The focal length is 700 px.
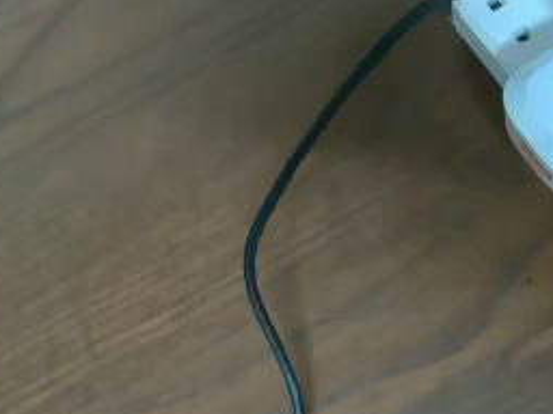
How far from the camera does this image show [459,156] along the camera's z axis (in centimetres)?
31.3

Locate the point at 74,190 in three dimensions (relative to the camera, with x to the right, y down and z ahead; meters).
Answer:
(-0.108, -0.009, 0.365)

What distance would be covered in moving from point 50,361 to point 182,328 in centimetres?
7.3

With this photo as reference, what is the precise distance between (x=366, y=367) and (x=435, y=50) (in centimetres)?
14.7

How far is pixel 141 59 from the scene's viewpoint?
375 mm

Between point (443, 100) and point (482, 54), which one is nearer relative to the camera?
point (482, 54)

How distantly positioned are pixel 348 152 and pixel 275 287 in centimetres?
7.1

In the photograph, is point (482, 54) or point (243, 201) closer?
point (482, 54)

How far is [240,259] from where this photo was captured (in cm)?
32.9

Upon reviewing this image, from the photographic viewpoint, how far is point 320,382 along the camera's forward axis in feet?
1.000

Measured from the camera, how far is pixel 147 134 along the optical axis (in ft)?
1.184

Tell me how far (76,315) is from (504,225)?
0.204 meters

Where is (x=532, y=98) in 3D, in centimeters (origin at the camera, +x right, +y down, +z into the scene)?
(8.8, -3.8, 25.2)

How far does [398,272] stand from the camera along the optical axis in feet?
1.009

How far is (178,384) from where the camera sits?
1.056 feet

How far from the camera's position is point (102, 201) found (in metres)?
0.358

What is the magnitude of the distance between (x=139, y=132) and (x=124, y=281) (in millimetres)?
79

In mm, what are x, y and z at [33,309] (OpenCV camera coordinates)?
(-126, 53, 353)

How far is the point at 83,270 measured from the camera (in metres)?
0.351

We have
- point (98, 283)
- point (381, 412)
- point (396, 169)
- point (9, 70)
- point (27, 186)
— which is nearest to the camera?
point (381, 412)

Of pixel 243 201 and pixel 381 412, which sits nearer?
pixel 381 412

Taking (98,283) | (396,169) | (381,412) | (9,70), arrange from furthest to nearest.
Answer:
(9,70), (98,283), (396,169), (381,412)

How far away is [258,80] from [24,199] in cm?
14.3
